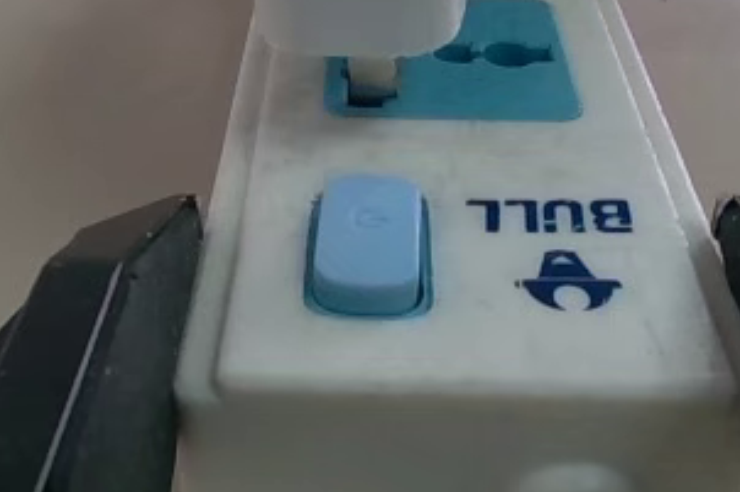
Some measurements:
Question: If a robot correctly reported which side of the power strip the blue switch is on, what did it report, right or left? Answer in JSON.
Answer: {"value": "left"}

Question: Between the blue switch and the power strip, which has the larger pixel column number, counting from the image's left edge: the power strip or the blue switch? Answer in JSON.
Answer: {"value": "the power strip"}

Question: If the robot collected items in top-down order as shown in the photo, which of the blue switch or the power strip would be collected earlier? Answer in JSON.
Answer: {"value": "the blue switch"}

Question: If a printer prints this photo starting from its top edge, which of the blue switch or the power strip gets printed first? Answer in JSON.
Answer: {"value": "the blue switch"}

